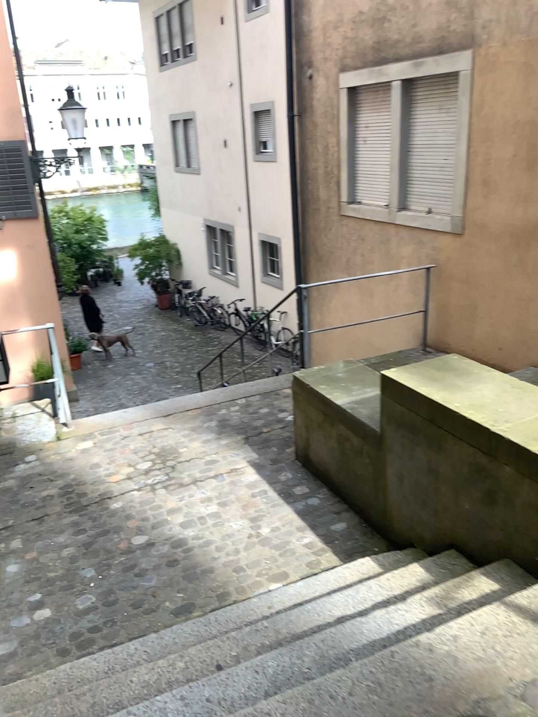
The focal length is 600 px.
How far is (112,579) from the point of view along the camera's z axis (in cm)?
315

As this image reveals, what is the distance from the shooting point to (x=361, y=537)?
10.9 ft

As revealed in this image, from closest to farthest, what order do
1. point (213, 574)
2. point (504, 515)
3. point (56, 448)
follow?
point (504, 515)
point (213, 574)
point (56, 448)

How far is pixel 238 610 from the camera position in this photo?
2.73 metres

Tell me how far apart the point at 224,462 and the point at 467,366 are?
1944 millimetres

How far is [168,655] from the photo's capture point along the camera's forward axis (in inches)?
92.0

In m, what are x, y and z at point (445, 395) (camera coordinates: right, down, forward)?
(0.81, 0.20, 2.73)

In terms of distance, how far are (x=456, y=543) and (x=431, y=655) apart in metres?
1.03

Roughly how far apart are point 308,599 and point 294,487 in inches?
51.9

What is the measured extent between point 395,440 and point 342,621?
40.9 inches

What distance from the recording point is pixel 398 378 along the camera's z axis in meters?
2.92

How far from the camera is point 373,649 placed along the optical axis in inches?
76.2

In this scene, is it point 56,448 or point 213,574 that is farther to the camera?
point 56,448

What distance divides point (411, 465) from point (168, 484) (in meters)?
1.78

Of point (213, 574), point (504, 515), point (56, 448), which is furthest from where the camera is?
point (56, 448)

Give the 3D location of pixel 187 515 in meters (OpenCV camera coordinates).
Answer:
(-0.49, 1.01, 3.68)

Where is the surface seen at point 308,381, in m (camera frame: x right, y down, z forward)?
(0.26, 0.20, 3.90)

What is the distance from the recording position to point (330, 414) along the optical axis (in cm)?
355

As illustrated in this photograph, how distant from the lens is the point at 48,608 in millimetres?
2982

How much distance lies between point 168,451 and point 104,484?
22.7 inches

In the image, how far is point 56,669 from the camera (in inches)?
95.4

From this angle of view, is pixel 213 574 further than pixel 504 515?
Yes
